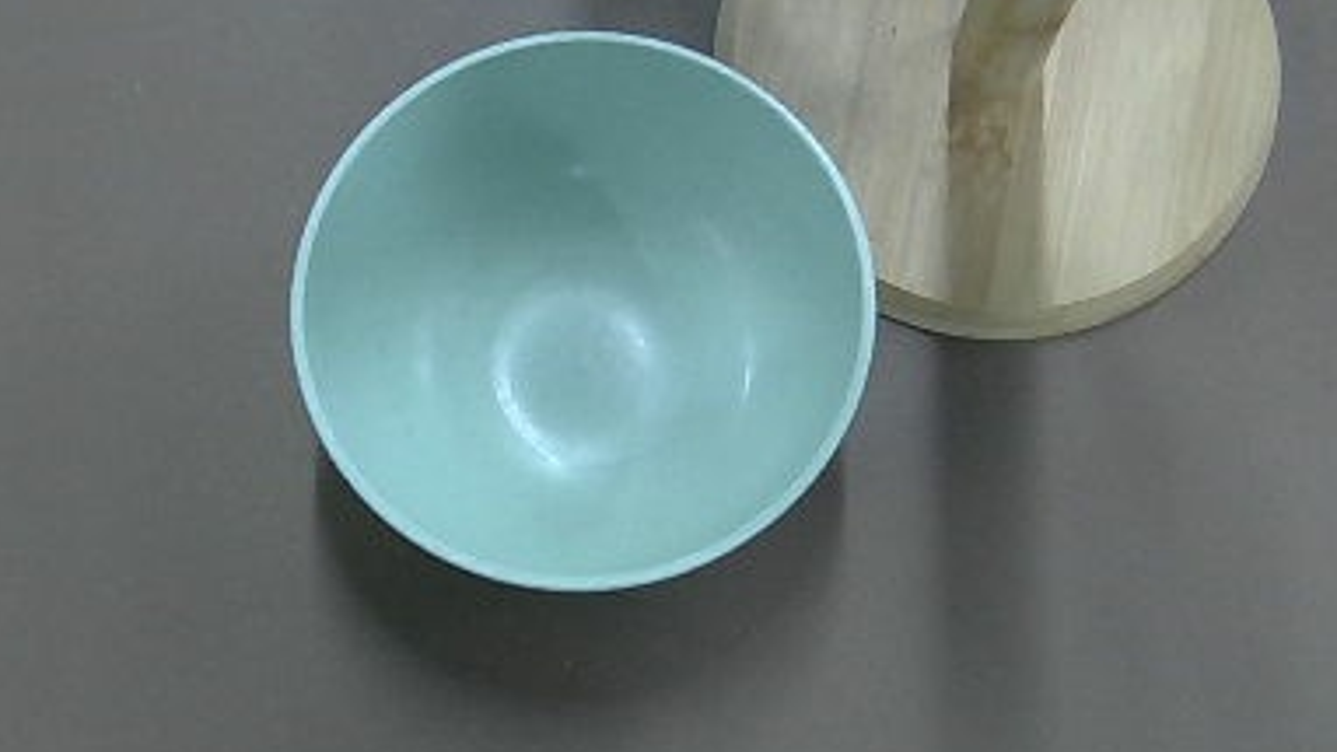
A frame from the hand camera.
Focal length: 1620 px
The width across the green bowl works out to 5 inches.
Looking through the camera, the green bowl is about 16 inches away.
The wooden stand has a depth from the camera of 15 inches.
